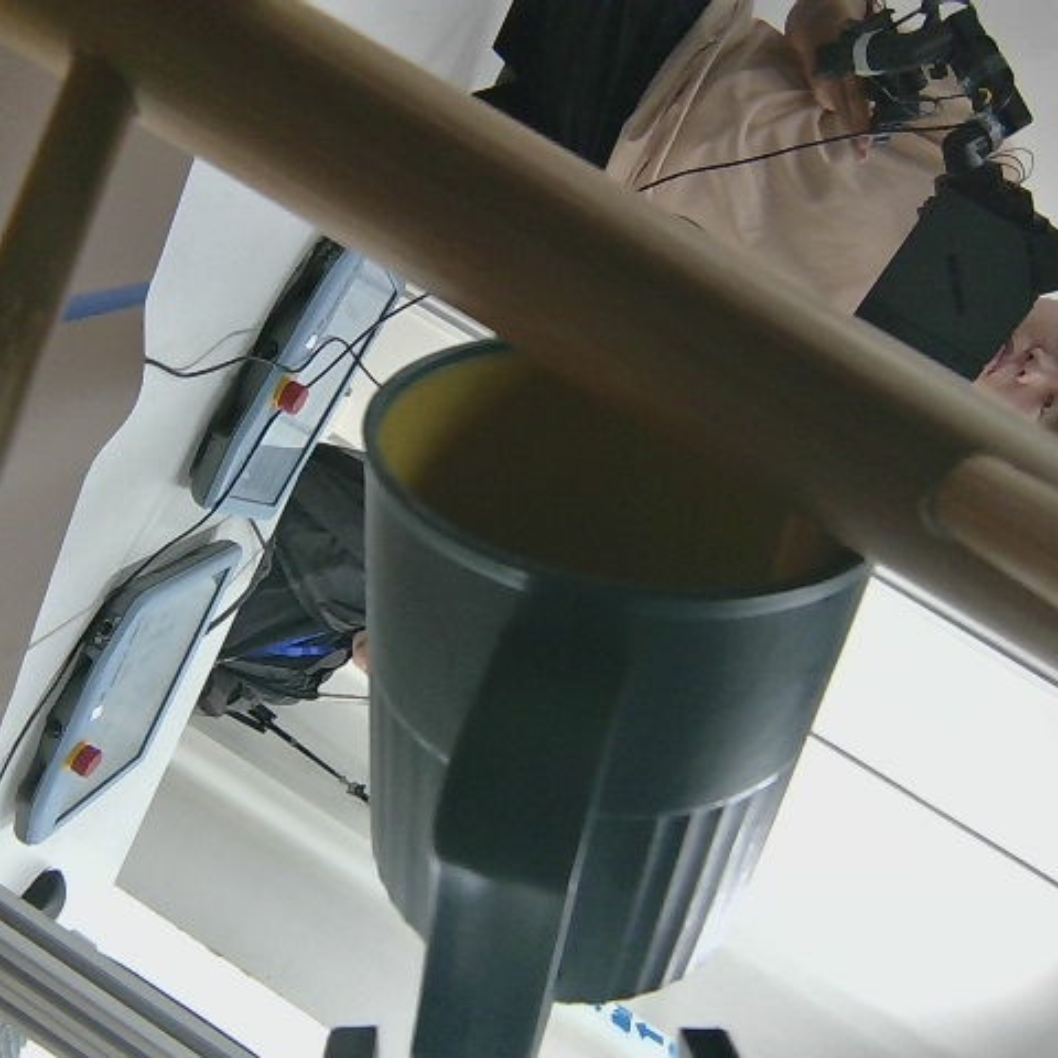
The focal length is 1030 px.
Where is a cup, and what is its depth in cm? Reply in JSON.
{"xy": [607, 622], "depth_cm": 13.2}
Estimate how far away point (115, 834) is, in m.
1.451
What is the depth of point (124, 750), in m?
1.112
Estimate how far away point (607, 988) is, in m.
0.169
